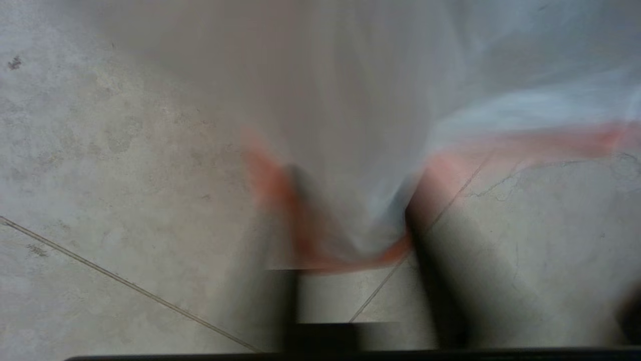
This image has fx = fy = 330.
Please compute the straight-line distance between the surface at column 88, row 333 and the surface at column 27, row 294. Roughly is fine. Write numbers in words. five centimetres
What is the distance between the surface at column 45, row 301 and the surface at column 92, row 321, measured point to point? Roughly is fine. Write numbers in words. three centimetres
Find the depth of the surface at column 27, row 294. Roughly is fine. Write numbers in words. twenty-one centimetres
Estimate the camera's range to the surface at column 92, row 321. Roughly is fine. Write numbers in words. twenty-two centimetres
What is the distance between the camera and the surface at column 45, row 301? Roughly is fine. Write numbers in words. twenty-one centimetres
Let me know the depth of the surface at column 88, row 333. Roughly is fine. Write numbers in words. twenty-two centimetres
